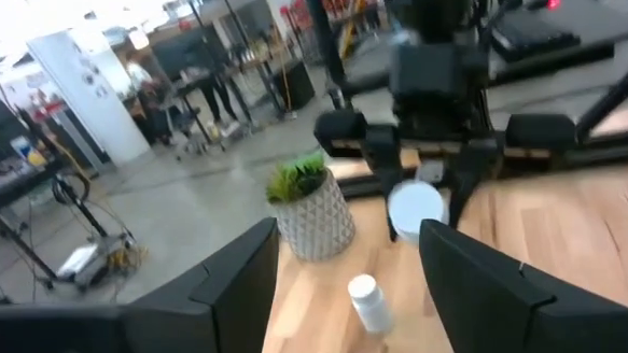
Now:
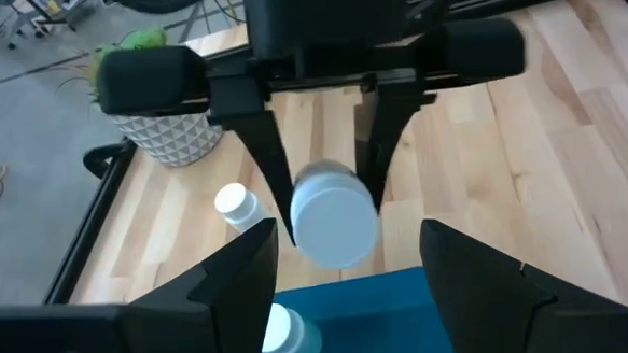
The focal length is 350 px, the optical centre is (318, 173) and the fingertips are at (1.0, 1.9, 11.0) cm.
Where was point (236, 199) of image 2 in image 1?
[367, 288]
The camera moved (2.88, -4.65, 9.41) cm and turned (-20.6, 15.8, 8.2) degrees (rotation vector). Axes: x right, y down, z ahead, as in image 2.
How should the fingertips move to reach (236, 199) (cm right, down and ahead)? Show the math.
Match in image 1: (367, 288)
Lens distortion: small
Without the rotation = (367, 288) rotated by (20.6, -15.8, -8.2) degrees = (275, 157)
Shift in y = 157 - 199 = -42 px
Pixels from centre = 157 - 173 = -16 px
Depth = (focal length · move down - pixels from centre · move ahead) / shift = (350 · (-4.65) - (-16) · 9.41) / (-42) = (-1627.5 - (-150.56)) / (-42) = -1476.94 / (-42) = 35.2 cm
Right of the camera = (x - centre x) · depth / focal length = (236 - 318) · 35.2 / 350 = -8.2 cm
Down from the camera = (y - centre y) · depth / focal length = (199 - 173) · 35.2 / 350 = 2.6 cm
Offset = (right, down, depth) - fingertips = (-8.2, 2.6, 35.2) - (1.0, 1.9, 11.0) = (-9.2, 0.7, 24.2) cm
If I closed now, would that point be between the fingertips? no
